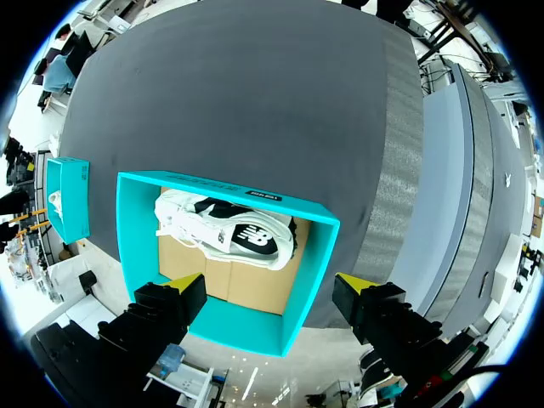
Prompt: How far back from the lens is the point at (219, 188)? Answer in mm.
Response: 261

Prompt: How far back from the lens is the point at (328, 300)? Answer in mm.
Response: 385

Prompt: How far back from the lens is the point at (299, 320)? Answer in mm.
Response: 248

Prompt: How far back from the lens is the point at (260, 117)? Answer in mm.
Response: 331

Prompt: How far back from the lens is the point at (353, 144)? Answer in mm.
Response: 324

Prompt: How far back from the lens is the point at (294, 265)? Answer in mm.
Response: 376

Prompt: What is the distance between the camera and the point at (185, 93)? Answer in mm.
Response: 331

